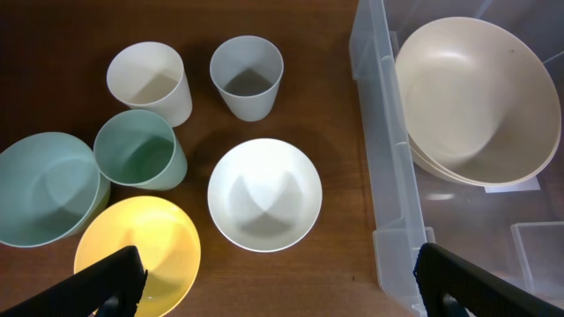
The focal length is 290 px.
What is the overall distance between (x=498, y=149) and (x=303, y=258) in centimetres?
27.9

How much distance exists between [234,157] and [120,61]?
0.16 meters

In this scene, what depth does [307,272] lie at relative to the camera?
32.2 centimetres

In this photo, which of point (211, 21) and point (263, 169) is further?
point (211, 21)

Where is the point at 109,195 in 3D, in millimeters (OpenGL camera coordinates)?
(-205, -42, -337)

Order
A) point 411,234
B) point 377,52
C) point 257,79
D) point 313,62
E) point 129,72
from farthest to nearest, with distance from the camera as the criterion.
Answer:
1. point 313,62
2. point 257,79
3. point 129,72
4. point 377,52
5. point 411,234

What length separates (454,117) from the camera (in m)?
0.38

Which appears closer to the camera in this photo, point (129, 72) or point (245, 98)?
point (245, 98)

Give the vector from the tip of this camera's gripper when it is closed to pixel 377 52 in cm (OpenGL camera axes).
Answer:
(8.8, 13.2, -16.6)

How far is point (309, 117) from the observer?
1.243ft

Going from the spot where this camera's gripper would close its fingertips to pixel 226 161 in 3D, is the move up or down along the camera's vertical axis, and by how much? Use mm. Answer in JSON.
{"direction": "up", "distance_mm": 31}

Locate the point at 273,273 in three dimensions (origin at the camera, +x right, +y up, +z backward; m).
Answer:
(-0.010, -0.128, -0.320)

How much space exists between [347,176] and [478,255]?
0.18m

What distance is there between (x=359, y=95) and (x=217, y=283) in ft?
0.97

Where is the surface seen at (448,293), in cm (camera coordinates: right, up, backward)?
(4.6, -3.7, -7.9)

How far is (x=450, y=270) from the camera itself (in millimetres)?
77

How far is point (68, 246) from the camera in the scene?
0.32m

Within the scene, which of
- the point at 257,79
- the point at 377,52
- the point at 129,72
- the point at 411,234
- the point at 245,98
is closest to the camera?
the point at 411,234

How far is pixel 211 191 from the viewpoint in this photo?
0.30 metres

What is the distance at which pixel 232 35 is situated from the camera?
413mm

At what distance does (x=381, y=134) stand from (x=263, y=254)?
18.5 cm

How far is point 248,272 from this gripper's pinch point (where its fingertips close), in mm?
245

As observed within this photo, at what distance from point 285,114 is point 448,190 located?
228mm

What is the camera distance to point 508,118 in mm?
362

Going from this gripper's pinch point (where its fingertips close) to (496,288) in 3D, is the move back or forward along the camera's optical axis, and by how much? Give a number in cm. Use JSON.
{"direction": "back", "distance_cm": 3.2}

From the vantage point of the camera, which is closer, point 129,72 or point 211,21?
point 129,72

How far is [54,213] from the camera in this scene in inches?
12.84
